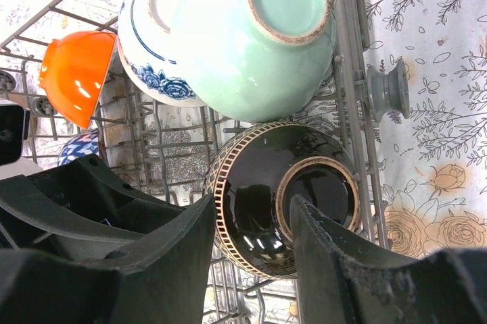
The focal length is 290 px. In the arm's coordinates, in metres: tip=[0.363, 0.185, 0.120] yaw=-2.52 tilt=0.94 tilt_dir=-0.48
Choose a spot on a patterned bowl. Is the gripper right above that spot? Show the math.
Patterned bowl: at (281, 161)
Where the gripper would land: (269, 196)
Error right in the picture ≈ 0.003 m
Error up in the picture ≈ 0.019 m
Picture right, in the arm's axes = (cos(yaw), sin(yaw)) = (cos(-2.52), sin(-2.52)) = (-0.813, -0.582)
Picture up, in the arm's axes = (-sin(yaw), cos(yaw)) = (0.582, -0.813)
Move = error right · picture right + error up · picture up = 0.003 · (-0.813, -0.582) + 0.019 · (0.582, -0.813) = (0.009, -0.017) m
Goal = tip + move = (0.363, 0.185) + (0.009, -0.017) = (0.372, 0.168) m
Distance to move = √(0.009² + (-0.017)²) = 0.019 m
Lined up (within 0.02 m)? 0.019 < 0.02, so yes
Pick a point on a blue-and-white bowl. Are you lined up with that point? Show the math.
Blue-and-white bowl: at (146, 15)
Where the gripper would land: (269, 196)
Error right in the picture ≈ -0.097 m
Error up in the picture ≈ 0.121 m
Picture right, in the arm's axes = (cos(yaw), sin(yaw)) = (cos(-2.52), sin(-2.52)) = (-0.813, -0.582)
Picture up, in the arm's axes = (-sin(yaw), cos(yaw)) = (0.582, -0.813)
Move = error right · picture right + error up · picture up = -0.097 · (-0.813, -0.582) + 0.121 · (0.582, -0.813) = (0.149, -0.042) m
Goal = tip + move = (0.363, 0.185) + (0.149, -0.042) = (0.512, 0.143) m
Distance to move = √(0.149² + (-0.042)²) = 0.155 m
Lined up (within 0.02 m)? 0.155 ≥ 0.02, so no
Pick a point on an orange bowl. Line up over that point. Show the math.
Orange bowl: at (76, 60)
Where the gripper would land: (269, 196)
Error right in the picture ≈ -0.237 m
Error up in the picture ≈ 0.117 m
Picture right, in the arm's axes = (cos(yaw), sin(yaw)) = (cos(-2.52), sin(-2.52)) = (-0.813, -0.582)
Picture up, in the arm's axes = (-sin(yaw), cos(yaw)) = (0.582, -0.813)
Move = error right · picture right + error up · picture up = -0.237 · (-0.813, -0.582) + 0.117 · (0.582, -0.813) = (0.261, 0.043) m
Goal = tip + move = (0.363, 0.185) + (0.261, 0.043) = (0.624, 0.228) m
Distance to move = √(0.261² + 0.043²) = 0.265 m
Lined up before moving (within 0.02 m)? 0.265 ≥ 0.02, so no
